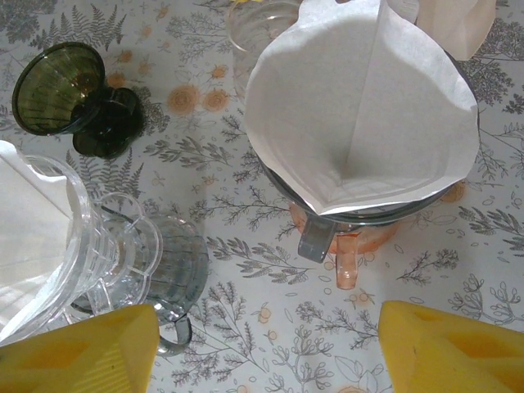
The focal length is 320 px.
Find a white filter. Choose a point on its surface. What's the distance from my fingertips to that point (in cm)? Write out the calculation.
Where the fingertips would meet: at (268, 318), depth ≈ 9.3 cm
White filter: at (360, 107), depth ≈ 18.6 cm
Ahead = object depth - fingertip depth = 18.6 - 9.3 = 9.3 cm
Right of the fingertips ≈ 5.5 cm
Down from the fingertips ≈ -8.7 cm
Distance = sqrt(ahead^2 + right^2 + down^2) = sqrt(9.3^2 + 5.5^2 + (-8.7)^2) = 13.9 cm
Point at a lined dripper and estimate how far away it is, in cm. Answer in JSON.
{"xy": [90, 237], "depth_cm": 15.9}
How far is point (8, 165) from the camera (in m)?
0.170
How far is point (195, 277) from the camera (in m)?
0.285
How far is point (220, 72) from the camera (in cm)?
38.0
